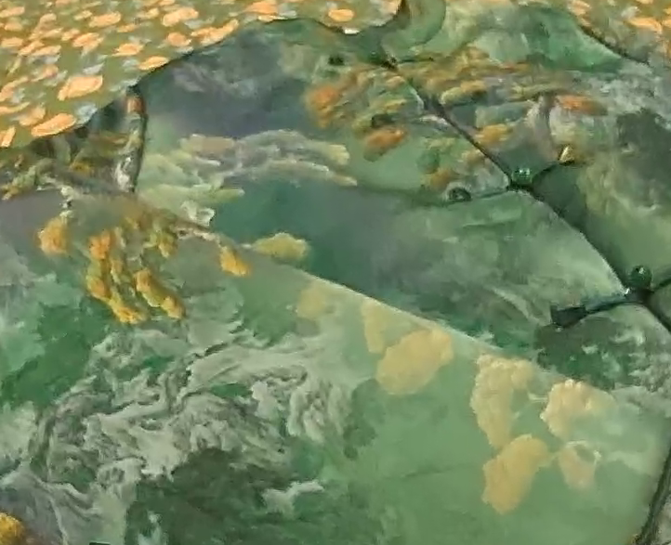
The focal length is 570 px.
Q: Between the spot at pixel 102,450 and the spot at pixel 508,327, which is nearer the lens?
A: Looks like the spot at pixel 102,450.
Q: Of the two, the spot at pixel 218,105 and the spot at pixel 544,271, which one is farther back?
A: The more distant is the spot at pixel 218,105.
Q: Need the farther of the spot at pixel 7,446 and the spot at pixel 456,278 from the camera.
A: It would be the spot at pixel 456,278.
